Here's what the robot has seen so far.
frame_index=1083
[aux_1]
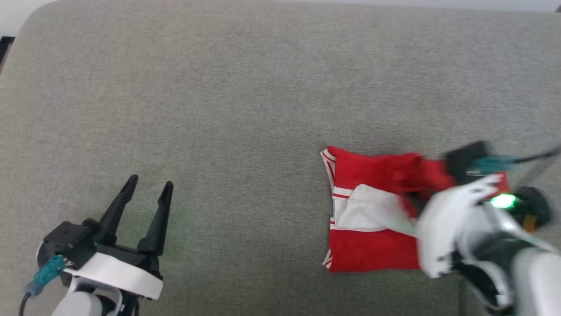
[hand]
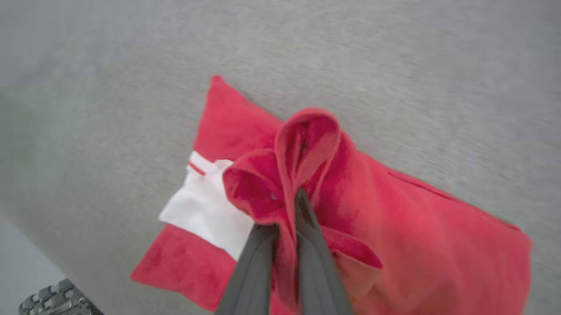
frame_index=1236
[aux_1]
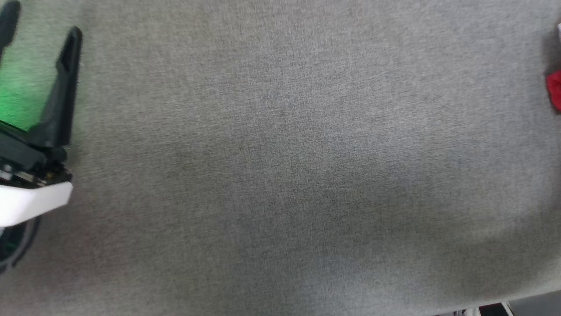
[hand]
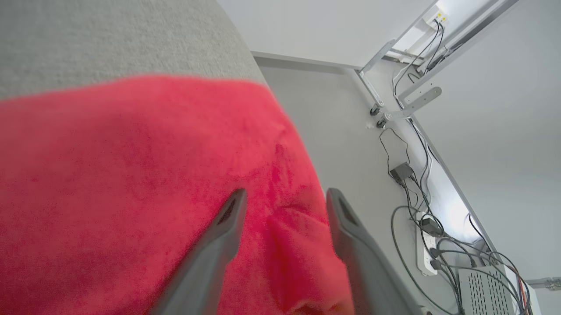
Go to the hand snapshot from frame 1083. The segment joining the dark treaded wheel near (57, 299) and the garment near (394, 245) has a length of 29.6 centimeters.
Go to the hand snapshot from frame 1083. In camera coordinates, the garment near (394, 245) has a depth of 13.4 centimeters.
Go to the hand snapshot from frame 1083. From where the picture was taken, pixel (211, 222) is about 14.5 centimeters away.
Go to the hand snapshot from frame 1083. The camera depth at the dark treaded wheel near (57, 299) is 18.9 centimeters.
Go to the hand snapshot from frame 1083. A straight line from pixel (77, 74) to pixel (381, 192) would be 32.7 centimeters long.
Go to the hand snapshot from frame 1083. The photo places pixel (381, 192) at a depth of 14.0 centimeters.
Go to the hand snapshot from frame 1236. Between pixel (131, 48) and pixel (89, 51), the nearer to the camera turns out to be pixel (89, 51).
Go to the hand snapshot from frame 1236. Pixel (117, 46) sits 17.3 centimeters from the camera.
